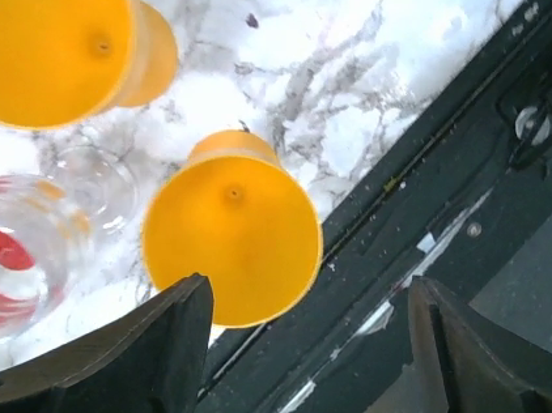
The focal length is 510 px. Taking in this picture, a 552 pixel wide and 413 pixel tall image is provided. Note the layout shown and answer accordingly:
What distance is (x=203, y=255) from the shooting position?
0.278 meters

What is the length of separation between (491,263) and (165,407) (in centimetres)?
38.3

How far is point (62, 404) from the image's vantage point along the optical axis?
7.2 cm

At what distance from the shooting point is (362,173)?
406 mm

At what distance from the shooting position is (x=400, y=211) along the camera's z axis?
1.371ft

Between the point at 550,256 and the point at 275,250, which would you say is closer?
the point at 275,250

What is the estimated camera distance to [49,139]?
1.266 feet

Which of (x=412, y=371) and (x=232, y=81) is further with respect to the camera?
(x=412, y=371)

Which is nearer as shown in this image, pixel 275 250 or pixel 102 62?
pixel 275 250

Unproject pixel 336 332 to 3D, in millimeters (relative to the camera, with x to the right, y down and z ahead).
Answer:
(53, 109, 437)

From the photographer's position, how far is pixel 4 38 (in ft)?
0.821

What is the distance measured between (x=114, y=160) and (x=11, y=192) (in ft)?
0.486

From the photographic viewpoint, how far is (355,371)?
44.5cm

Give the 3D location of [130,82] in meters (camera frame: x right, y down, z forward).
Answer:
(-0.064, -0.055, 0.238)

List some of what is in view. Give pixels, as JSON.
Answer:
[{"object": "yellow glass", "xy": [230, 247]}]

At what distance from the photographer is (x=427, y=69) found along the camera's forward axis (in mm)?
391

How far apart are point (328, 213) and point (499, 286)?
0.170 m

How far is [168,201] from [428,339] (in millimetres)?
152
